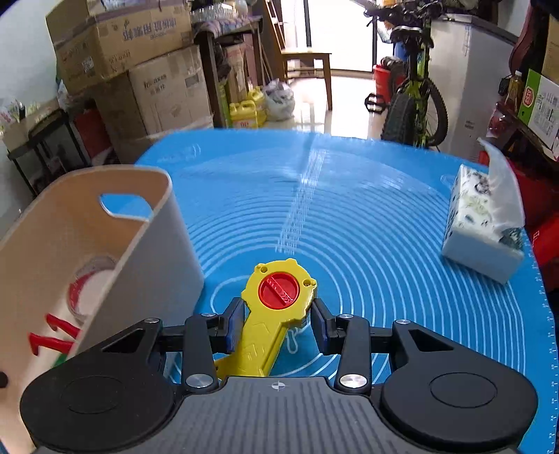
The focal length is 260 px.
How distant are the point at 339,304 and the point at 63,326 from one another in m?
0.272

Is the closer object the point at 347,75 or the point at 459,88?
the point at 459,88

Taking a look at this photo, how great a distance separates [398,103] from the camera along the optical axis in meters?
0.472

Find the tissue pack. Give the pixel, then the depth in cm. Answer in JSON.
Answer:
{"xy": [485, 227], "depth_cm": 19.7}

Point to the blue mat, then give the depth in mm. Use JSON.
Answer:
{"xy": [384, 244], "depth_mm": 262}

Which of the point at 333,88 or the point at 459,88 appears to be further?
the point at 333,88

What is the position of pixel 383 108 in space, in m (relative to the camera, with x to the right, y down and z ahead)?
(0.368, -0.480, 0.768)

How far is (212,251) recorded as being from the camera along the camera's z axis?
0.277 m

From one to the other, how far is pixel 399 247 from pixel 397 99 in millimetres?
431

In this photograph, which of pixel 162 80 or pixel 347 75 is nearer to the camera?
pixel 162 80

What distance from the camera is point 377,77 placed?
4.944ft

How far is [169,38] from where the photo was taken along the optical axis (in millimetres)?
650

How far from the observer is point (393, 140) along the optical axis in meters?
0.439

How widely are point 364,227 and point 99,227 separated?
0.303 meters

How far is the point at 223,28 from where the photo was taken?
82.3 cm

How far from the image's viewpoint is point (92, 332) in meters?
0.097

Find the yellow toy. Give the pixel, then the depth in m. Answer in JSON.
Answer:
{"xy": [275, 314], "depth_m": 0.130}

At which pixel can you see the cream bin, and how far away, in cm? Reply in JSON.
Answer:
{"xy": [150, 223], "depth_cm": 13.6}

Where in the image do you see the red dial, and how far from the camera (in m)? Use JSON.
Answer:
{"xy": [279, 291], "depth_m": 0.140}

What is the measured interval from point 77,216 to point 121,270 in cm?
19.6

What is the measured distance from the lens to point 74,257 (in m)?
0.243

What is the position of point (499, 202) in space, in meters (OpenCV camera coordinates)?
(0.231, -0.045, 0.196)
